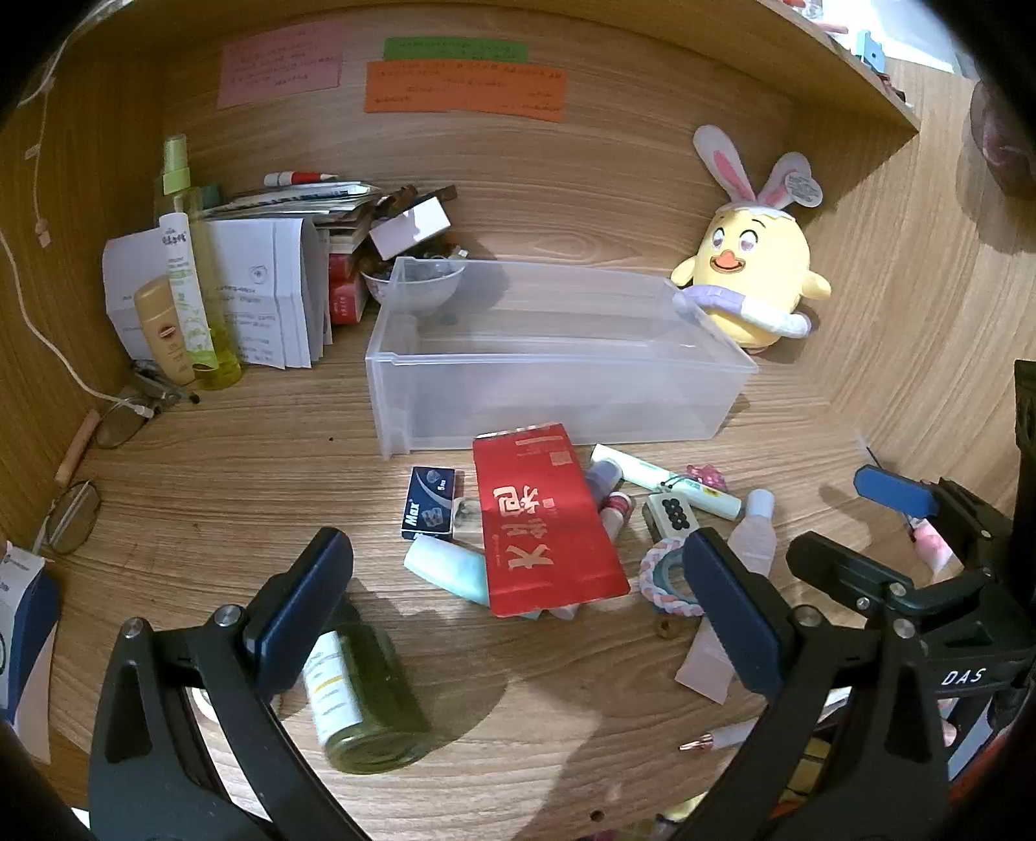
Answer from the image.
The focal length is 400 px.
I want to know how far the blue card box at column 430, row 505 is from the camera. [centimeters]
21.5 centimeters.
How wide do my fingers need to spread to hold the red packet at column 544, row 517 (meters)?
0.055 meters.
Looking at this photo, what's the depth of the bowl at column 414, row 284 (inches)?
13.0 inches.
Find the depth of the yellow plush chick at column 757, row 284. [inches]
13.7 inches.
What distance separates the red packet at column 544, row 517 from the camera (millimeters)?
181 millimeters.
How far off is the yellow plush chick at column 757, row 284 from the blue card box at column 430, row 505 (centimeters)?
38.2 centimeters.
